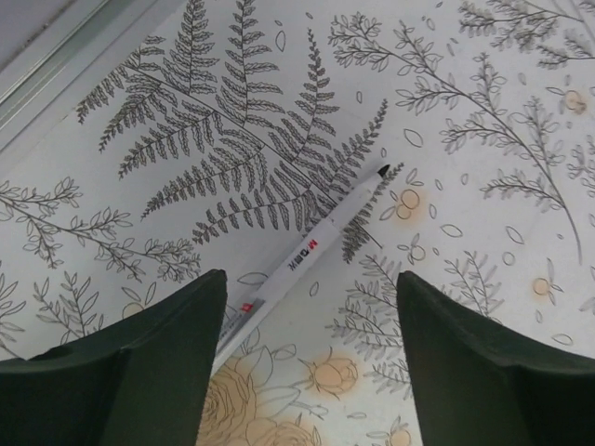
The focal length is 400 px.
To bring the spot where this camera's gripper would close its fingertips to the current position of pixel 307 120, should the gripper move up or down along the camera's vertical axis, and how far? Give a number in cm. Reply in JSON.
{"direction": "up", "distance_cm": 6.4}

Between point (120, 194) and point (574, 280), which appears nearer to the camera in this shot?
point (120, 194)

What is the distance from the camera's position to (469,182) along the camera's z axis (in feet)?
0.583

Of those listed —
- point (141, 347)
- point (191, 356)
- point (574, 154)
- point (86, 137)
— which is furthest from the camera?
point (574, 154)

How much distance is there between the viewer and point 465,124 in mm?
176

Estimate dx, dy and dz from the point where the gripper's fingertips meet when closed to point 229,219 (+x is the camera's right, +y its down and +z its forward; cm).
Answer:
(-3.3, -2.2, 1.8)

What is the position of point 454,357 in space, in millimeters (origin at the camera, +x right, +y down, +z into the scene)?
(35, 30, 86)

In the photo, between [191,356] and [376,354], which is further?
[376,354]

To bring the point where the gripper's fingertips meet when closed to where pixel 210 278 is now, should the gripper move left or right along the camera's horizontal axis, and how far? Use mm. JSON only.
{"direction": "left", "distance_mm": 34}

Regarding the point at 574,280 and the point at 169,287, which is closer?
the point at 169,287

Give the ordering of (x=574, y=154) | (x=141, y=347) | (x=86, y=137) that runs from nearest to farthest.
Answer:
(x=141, y=347) < (x=86, y=137) < (x=574, y=154)

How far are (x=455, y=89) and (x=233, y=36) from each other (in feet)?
0.323

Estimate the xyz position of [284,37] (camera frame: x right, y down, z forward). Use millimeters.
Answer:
(-5, -77, 166)

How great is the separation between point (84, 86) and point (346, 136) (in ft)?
0.347

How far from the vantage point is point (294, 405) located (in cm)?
17.2

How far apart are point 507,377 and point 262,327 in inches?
4.73

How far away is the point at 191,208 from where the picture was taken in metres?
0.165

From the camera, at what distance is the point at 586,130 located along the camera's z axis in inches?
7.21

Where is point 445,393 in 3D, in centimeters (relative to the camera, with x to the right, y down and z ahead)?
(3.5, 4.0, 9.1)

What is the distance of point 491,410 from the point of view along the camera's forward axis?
0.220ft

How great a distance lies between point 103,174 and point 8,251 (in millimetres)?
46

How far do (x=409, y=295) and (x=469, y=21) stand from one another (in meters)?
0.130

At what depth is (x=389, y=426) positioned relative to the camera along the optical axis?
0.178 meters

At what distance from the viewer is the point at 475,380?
0.242ft

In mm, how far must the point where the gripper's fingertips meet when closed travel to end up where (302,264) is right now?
22

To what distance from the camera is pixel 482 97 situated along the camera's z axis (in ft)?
0.580

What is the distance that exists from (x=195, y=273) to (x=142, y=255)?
22mm
